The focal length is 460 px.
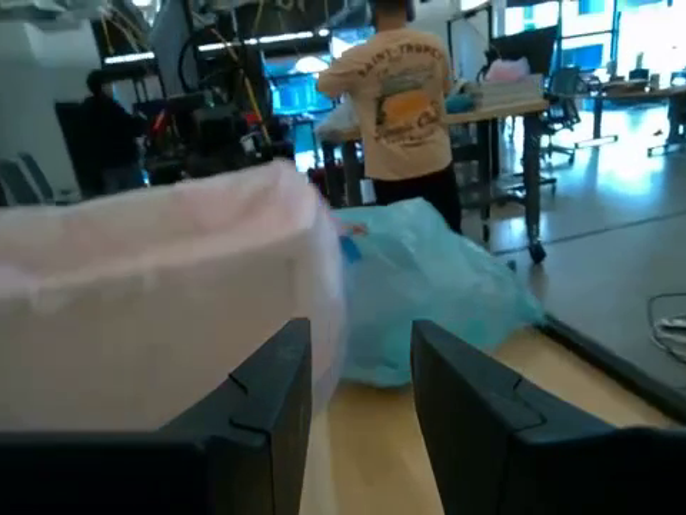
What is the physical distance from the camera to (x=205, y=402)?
6.6cm

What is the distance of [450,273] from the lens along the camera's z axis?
593 mm

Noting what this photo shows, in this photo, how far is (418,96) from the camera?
1568mm

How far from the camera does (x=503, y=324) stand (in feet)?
2.06

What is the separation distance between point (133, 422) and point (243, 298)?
6.9 centimetres

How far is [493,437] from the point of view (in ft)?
0.21

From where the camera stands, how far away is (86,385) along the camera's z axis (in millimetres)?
177

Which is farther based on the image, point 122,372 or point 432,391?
point 122,372

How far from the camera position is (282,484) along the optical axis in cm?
6.9

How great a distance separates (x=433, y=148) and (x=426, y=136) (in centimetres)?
4.9

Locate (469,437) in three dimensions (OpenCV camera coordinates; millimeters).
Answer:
(19, 27, 71)

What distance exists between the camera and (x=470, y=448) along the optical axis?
2.78 inches

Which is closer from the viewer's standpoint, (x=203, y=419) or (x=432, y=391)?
(x=203, y=419)

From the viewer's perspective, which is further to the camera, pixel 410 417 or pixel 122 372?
pixel 410 417

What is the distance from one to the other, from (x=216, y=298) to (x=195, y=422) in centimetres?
13.0

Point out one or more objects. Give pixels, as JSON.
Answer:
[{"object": "person", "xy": [400, 99]}]

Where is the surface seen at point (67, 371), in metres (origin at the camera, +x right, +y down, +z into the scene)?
(-0.109, 0.045, 0.174)

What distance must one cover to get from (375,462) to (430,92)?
4.381 feet
